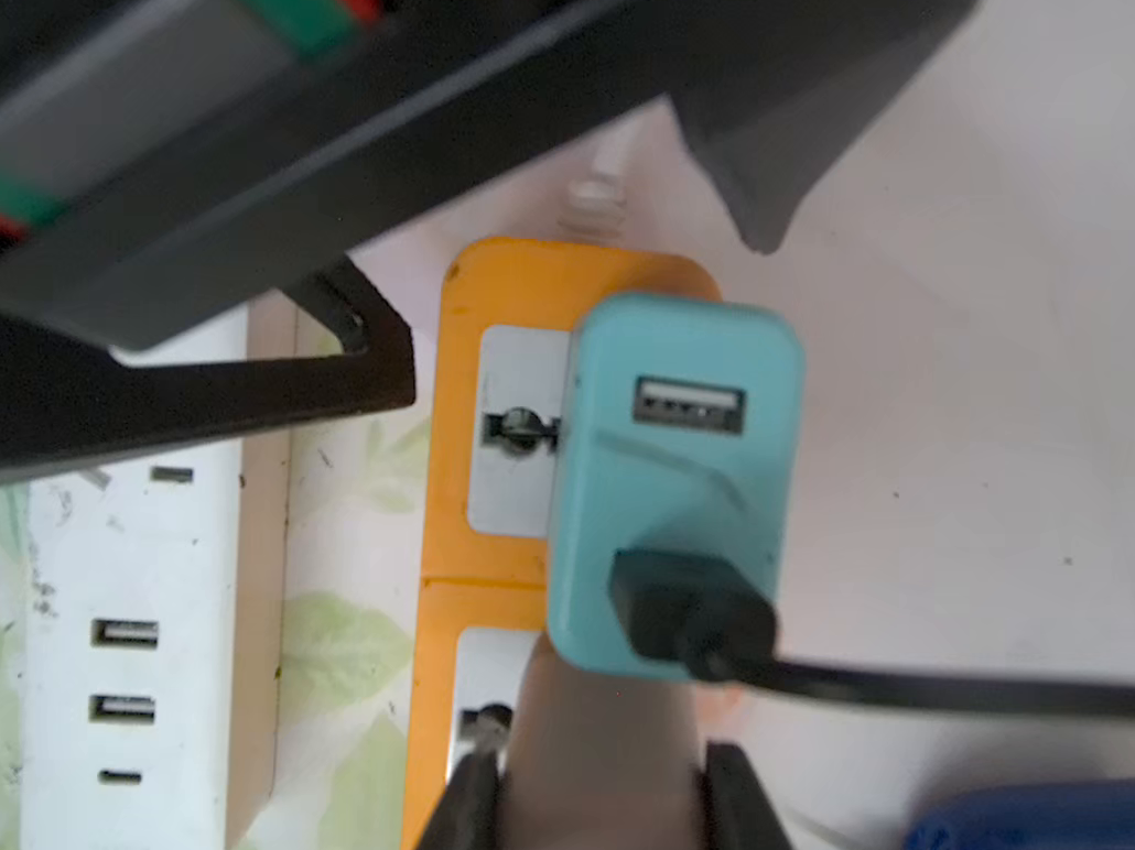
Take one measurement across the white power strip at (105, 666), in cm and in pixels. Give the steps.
Real size: about 4.2 cm
Edge pixels: (25, 663), (233, 671)
Apparent size = sqrt((233 - 25)^2 + (671 - 663)^2) = 208 px
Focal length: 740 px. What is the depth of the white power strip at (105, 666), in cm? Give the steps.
Depth = focal length * real size / apparent size = 740 * 4.2 / 208 = 14.9 cm
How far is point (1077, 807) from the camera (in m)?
0.165
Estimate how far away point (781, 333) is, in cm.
9.1
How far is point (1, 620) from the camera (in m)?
0.171
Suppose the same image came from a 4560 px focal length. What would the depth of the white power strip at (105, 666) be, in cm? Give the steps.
Depth = focal length * real size / apparent size = 4560 * 4.2 / 208 = 92.1 cm
